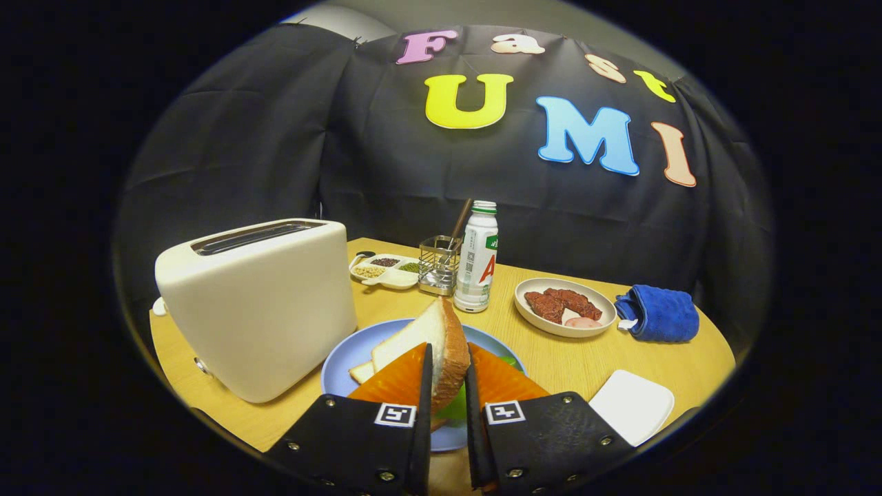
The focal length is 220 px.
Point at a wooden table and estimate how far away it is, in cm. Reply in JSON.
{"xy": [566, 358], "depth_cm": 24.4}
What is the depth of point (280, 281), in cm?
13.9
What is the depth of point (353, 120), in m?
0.67
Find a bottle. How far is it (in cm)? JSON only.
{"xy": [477, 258], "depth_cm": 34.3}
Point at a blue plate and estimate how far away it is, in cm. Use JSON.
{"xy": [344, 358], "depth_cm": 19.1}
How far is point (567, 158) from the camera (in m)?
0.56
